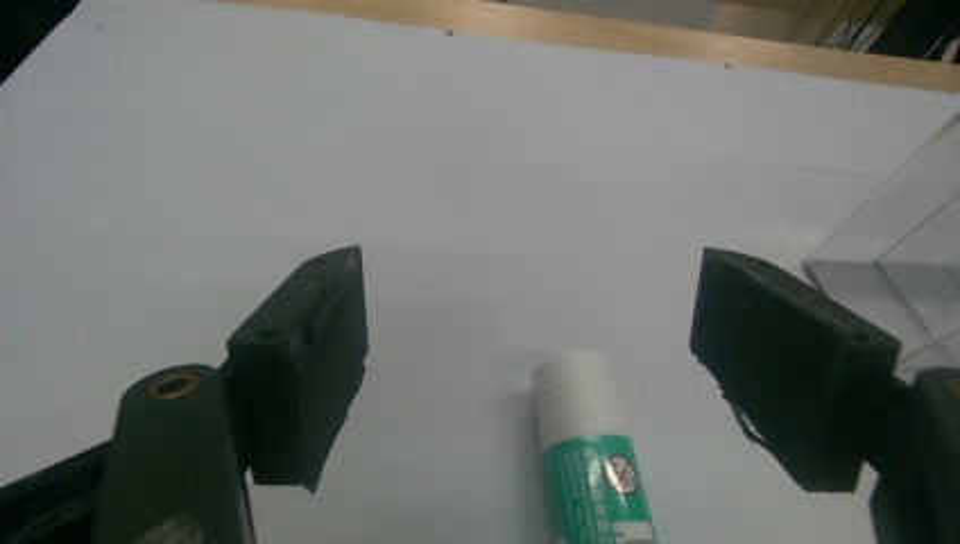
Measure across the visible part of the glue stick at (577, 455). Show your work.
Actual size ≈ 2.4 cm
Edge pixels: (544, 463), (630, 444)
Size in pixels = sqrt((630 - 544)^2 + (463 - 444)^2) = 88 px
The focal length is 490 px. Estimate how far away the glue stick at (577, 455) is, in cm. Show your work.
Depth = focal length * actual size / size in pixels = 490 * 2.4 / 88 = 13.4 cm
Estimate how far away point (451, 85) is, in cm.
27.7
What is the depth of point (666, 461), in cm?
15.9
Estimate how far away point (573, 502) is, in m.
0.127
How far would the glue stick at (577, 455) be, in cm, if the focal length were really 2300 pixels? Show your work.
Depth = focal length * actual size / size in pixels = 2300 * 2.4 / 88 = 62.7 cm
